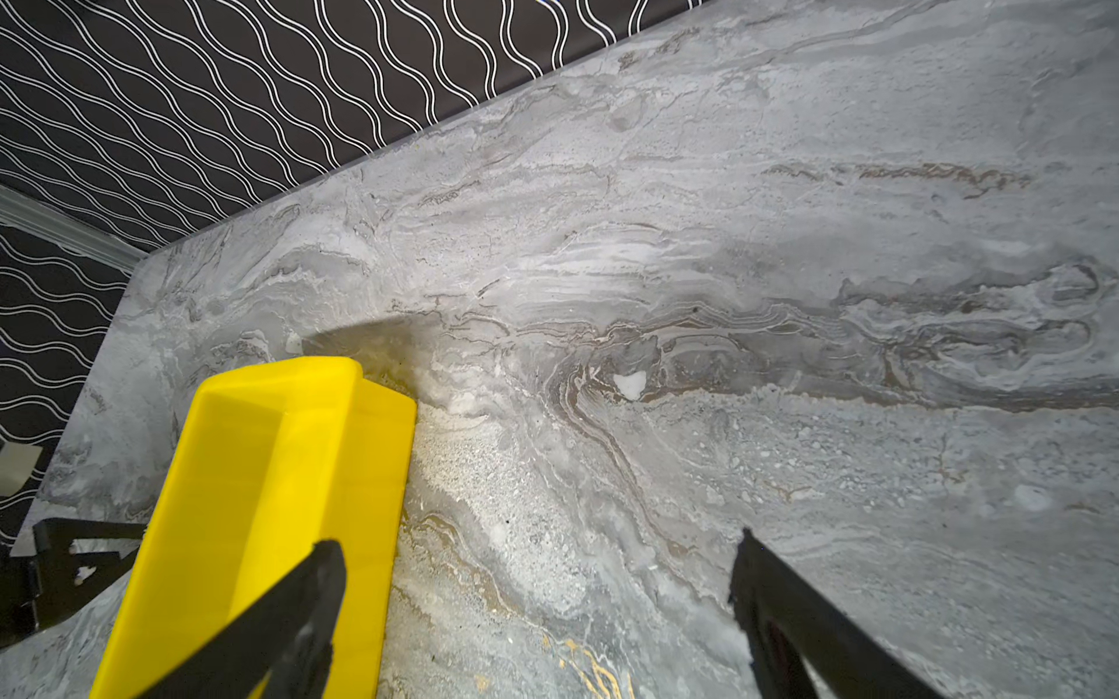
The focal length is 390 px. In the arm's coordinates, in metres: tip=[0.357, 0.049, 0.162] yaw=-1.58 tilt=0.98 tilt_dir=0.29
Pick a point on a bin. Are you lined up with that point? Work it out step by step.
Bin: at (254, 472)
Spot straight below the gripper: (643, 548)
Error right in the image ≈ -0.332 m
Error up in the image ≈ 0.058 m
Image right, in the arm's axes = (cos(yaw), sin(yaw)) = (cos(-1.58), sin(-1.58)) = (-0.009, -1.000)
Image up, in the arm's axes = (-sin(yaw), cos(yaw)) = (1.000, -0.009)
Move = error right × image right + error up × image up = -0.332 × (-0.009, -1.000) + 0.058 × (1.000, -0.009) = (0.061, 0.331) m
Target = tip + move = (0.357, 0.049) + (0.061, 0.331) = (0.418, 0.380) m
Distance to move = √(0.061² + 0.331²) = 0.337 m
Lined up (within 0.02 m)? 0.337 ≥ 0.02, so no
